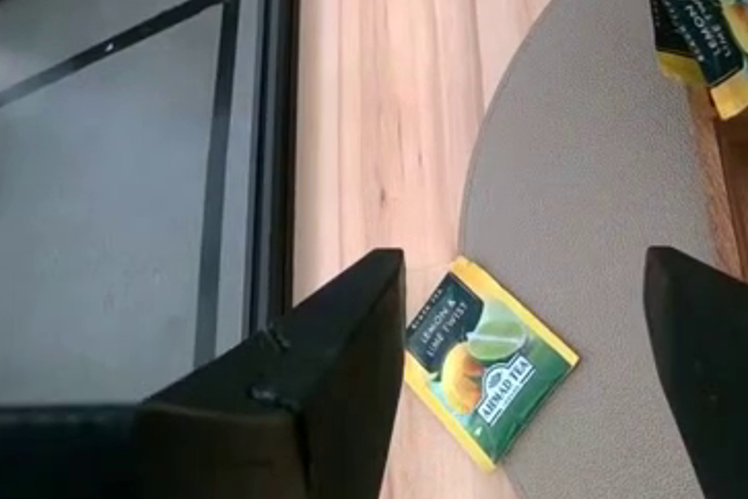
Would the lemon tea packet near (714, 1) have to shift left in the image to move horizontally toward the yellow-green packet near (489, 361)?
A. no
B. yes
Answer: B
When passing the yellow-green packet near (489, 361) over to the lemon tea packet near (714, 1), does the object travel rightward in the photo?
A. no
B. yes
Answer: B
